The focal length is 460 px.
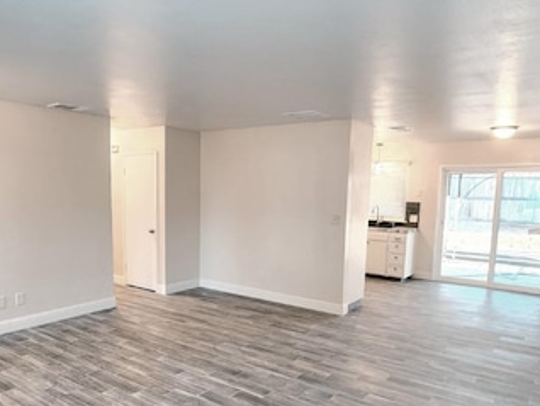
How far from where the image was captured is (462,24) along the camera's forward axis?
2459 millimetres

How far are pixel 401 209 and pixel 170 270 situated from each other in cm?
439

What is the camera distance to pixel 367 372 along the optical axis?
3.87m

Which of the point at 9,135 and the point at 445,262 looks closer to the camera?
the point at 9,135

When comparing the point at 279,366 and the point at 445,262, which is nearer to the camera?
the point at 279,366

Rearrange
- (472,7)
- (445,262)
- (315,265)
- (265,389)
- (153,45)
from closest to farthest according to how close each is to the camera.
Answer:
(472,7) < (153,45) < (265,389) < (315,265) < (445,262)

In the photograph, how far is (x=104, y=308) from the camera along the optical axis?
5.47 meters

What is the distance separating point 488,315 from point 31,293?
5.46 metres

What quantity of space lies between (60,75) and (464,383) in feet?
13.0

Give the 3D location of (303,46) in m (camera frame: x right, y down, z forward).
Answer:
(0.17, -0.87, 2.82)

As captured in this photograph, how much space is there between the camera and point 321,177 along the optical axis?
5870mm

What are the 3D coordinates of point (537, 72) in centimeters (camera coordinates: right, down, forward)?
(178, -84, 340)

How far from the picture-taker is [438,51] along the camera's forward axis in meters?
2.91

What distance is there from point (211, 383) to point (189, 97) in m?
2.52

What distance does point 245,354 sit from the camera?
4207 millimetres

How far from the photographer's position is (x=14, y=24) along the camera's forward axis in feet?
8.00

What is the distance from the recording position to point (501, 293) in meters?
7.23

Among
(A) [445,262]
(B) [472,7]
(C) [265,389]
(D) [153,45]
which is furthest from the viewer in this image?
(A) [445,262]

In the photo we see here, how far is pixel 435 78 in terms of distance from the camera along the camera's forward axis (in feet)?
11.7

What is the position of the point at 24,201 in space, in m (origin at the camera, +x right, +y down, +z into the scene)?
(-2.54, 0.00, 4.63)

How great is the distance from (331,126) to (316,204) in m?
0.96

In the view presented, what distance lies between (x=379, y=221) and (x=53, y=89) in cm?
610
